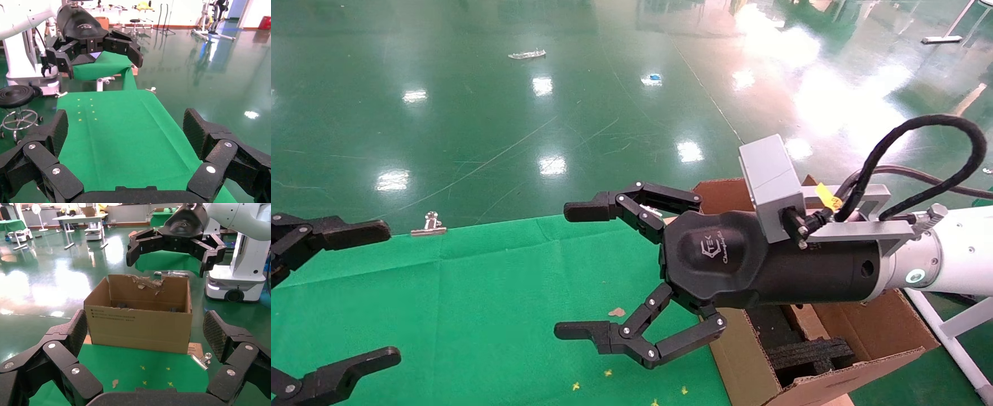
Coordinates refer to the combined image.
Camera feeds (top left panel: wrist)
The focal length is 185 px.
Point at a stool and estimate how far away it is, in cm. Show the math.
Position in the image: (14, 96)
Endpoints: (12, 85), (20, 130)
Span in the image = sqrt((20 - 12)^2 + (130 - 85)^2) = 46 px
Physical span ≈ 35.8 cm
Depth = focal length * physical span / span in the image = 185 * 35.8 / 46 = 144.0 cm
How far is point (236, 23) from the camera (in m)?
5.28
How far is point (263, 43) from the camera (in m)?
3.88
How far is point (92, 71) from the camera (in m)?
1.49
